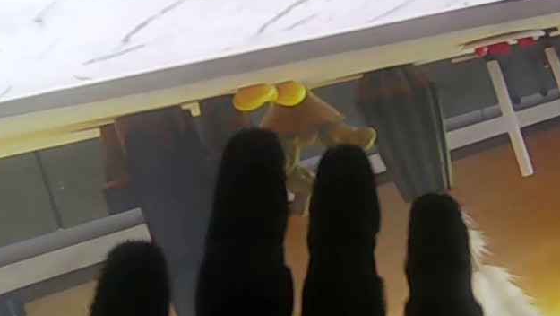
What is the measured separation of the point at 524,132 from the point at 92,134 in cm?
60.4

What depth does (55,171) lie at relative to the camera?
1.852 feet

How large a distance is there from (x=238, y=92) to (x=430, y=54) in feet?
0.943

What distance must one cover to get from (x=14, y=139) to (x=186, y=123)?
0.170 metres

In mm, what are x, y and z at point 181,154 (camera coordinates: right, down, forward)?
(-110, -2, 588)

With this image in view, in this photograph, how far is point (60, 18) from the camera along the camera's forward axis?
26.1 centimetres

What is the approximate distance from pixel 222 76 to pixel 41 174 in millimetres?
219

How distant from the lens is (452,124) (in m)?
0.697

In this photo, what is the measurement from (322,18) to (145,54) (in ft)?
0.387

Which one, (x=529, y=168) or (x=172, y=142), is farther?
(x=529, y=168)

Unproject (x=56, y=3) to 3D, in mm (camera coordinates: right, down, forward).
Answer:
(-101, -70, 247)

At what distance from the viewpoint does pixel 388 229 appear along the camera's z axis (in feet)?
2.129

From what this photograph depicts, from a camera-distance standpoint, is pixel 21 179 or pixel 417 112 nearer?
pixel 21 179

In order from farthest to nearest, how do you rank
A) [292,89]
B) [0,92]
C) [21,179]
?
[292,89] → [21,179] → [0,92]

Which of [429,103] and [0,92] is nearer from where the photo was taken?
[0,92]

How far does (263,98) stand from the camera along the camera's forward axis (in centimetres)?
62.1

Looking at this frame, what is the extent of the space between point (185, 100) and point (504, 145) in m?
0.467

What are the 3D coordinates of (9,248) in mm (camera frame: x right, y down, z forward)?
(-276, 95, 542)

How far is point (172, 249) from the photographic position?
57.6 cm

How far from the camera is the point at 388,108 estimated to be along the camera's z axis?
657 millimetres

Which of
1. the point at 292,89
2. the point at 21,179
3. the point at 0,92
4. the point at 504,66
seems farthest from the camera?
the point at 504,66

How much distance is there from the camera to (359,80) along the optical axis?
0.669 meters

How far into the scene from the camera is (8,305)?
53.5 cm
